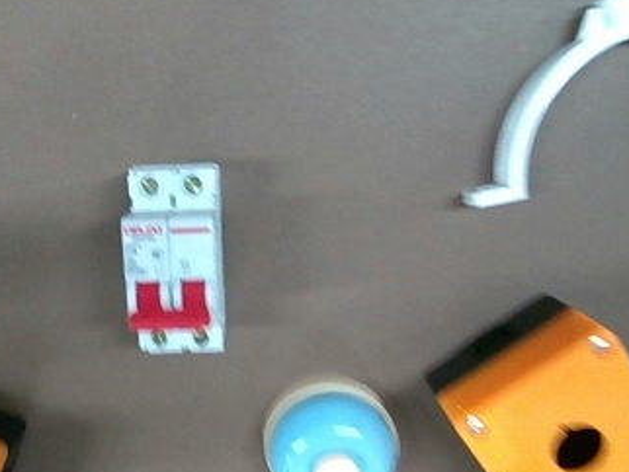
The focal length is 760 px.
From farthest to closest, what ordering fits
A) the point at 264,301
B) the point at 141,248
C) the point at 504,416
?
the point at 264,301, the point at 504,416, the point at 141,248

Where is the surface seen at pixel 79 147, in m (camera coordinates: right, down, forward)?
(-0.107, -0.040, 0.337)

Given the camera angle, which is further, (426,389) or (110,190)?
(426,389)

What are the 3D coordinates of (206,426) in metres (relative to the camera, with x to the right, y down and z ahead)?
(-0.054, 0.094, 0.363)

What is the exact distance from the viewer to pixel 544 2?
1.127 feet

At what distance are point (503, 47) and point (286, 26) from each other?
9.4cm

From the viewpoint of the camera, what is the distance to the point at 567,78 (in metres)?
0.349

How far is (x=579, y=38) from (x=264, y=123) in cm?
13.7

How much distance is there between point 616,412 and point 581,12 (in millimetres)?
170

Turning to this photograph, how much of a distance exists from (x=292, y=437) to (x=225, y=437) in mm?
46

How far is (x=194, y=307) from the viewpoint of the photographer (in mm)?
284

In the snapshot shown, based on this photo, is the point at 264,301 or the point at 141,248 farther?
the point at 264,301

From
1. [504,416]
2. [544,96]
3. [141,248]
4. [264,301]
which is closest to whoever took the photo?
[141,248]

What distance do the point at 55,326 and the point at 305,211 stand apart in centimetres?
13.1

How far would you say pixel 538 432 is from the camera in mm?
307

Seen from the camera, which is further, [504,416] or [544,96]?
[544,96]

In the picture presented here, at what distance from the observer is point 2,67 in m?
0.329

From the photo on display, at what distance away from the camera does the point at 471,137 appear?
1.148ft

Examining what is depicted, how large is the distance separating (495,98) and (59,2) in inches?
7.67

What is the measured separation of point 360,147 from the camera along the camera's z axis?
0.347 meters

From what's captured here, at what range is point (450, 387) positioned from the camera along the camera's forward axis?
1.112 feet

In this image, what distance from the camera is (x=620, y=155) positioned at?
35.6cm

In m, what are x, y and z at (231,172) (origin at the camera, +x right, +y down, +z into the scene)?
(-0.038, -0.028, 0.344)
